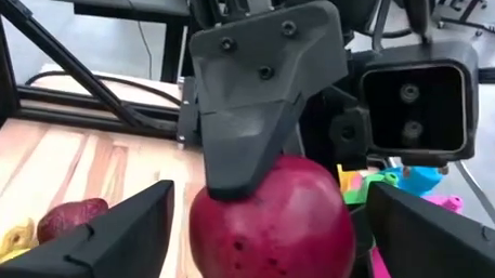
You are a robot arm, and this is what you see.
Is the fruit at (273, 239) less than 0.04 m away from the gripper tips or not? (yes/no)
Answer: Yes
